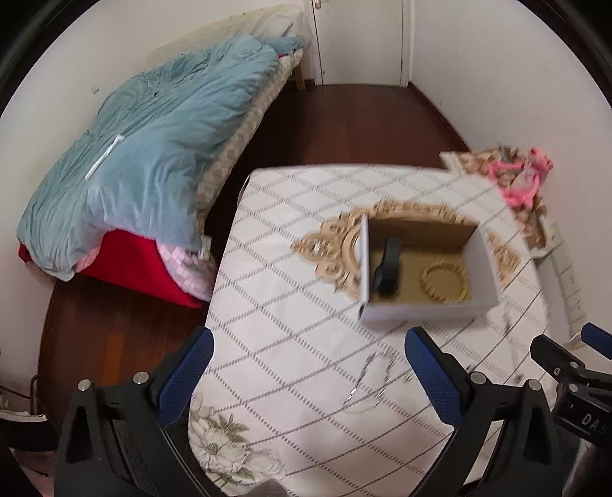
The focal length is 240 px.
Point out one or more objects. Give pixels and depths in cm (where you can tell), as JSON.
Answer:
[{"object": "silver chain necklace", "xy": [373, 376]}, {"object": "black bracelet", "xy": [386, 267]}, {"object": "white checked cloth", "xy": [290, 306], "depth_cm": 31.8}, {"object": "ornate gold-framed mirror", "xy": [337, 249]}, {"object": "blue duvet", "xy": [152, 145], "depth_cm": 34.4}, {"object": "open white cardboard box", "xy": [420, 310], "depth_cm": 23.7}]

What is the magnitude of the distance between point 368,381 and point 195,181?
18.56 inches

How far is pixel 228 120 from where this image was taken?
529 millimetres

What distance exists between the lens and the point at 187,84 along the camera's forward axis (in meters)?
0.859

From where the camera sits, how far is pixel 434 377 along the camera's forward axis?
0.076 meters

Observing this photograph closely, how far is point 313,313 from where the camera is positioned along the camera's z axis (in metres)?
0.309

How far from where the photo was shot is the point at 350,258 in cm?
34.5

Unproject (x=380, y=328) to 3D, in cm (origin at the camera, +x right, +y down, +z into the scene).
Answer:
(9.5, 9.0, 28.7)

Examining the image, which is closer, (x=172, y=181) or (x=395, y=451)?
(x=395, y=451)

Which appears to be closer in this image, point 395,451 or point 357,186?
point 395,451

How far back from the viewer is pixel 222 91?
0.553 meters

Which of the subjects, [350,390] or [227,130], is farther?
[227,130]

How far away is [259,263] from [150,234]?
0.226m

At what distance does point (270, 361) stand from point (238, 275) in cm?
14.0

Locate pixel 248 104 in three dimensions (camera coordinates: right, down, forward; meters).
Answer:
(-0.198, -0.519, 0.646)

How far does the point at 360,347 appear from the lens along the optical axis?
0.278 m

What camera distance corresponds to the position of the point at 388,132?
128.1cm

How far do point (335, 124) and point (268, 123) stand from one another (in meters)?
0.490
